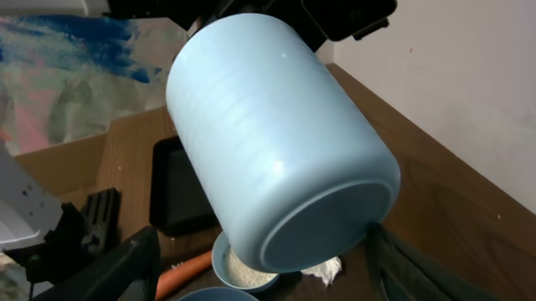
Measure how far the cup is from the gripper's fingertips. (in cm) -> Something like 4.2 centimetres.
